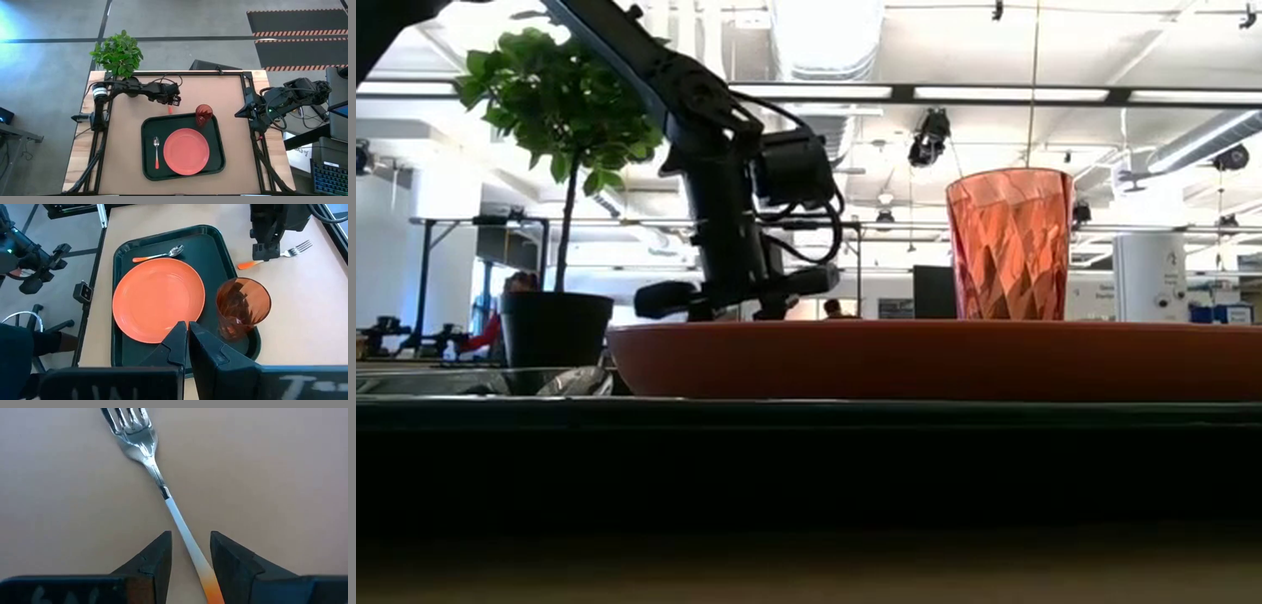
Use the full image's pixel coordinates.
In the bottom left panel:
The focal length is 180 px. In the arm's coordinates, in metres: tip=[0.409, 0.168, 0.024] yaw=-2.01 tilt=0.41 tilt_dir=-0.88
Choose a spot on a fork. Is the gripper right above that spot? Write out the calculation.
Fork: pixel (142, 450)
Spot straight below the gripper: (180, 531)
Gap right in the image ≈ -0.031 m
Gap up in the image ≈ 0.063 m
Image right, in the arm's axes = (cos(yaw), sin(yaw)) = (cos(-2.01), sin(-2.01)) = (-0.425, -0.905)
Image up, in the arm's axes = (-sin(yaw), cos(yaw)) = (0.905, -0.425)
Move = gap right * image right + gap up * image up = -0.031 * (-0.425, -0.905) + 0.063 * (0.905, -0.425) = (0.070, 0.001) m
New position = tip + move = (0.409, 0.168) + (0.070, 0.001) = (0.479, 0.169) m
Length of the move = sqrt(0.070^2 + 0.001^2) = 0.070 m
Lined up (within 0.02 m)? 0.070 >= 0.02, so no
